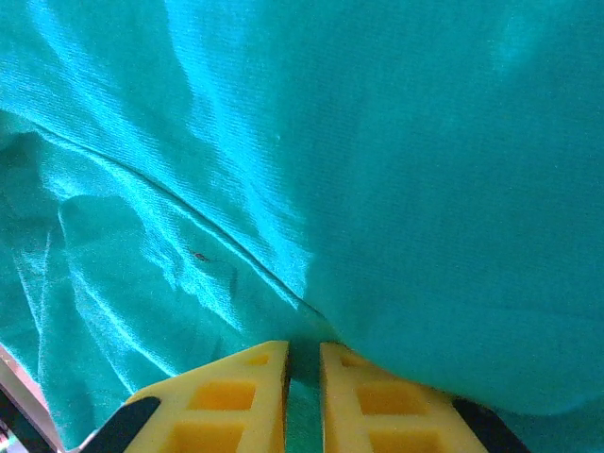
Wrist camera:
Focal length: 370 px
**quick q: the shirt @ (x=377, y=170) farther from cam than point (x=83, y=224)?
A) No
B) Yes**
A

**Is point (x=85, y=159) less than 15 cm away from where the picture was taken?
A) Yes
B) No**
A

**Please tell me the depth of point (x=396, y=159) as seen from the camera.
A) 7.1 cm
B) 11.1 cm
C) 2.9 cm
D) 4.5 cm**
A

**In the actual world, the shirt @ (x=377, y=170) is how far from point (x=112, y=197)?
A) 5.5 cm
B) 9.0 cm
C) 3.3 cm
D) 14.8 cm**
B

